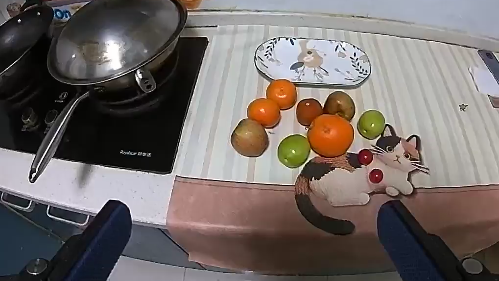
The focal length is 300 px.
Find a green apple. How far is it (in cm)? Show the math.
Location: (293, 149)
Endpoints: (286, 166), (301, 135)
Size in the image = sqrt((301 - 286)**2 + (166 - 135)**2) = 34 px
Real size ~ 6.1 cm
Depth = focal length * real size / size in the image = 300 * 6.1 / 34 = 53.8 cm
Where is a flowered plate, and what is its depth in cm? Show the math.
Location: (303, 61)
Endpoints: (255, 58), (370, 66)
Size in the image = sqrt((370 - 255)**2 + (66 - 58)**2) = 115 px
Real size ~ 27.7 cm
Depth = focal length * real size / size in the image = 300 * 27.7 / 115 = 72.3 cm
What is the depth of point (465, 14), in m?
0.69
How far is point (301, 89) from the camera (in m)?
0.66
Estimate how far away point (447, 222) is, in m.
0.45
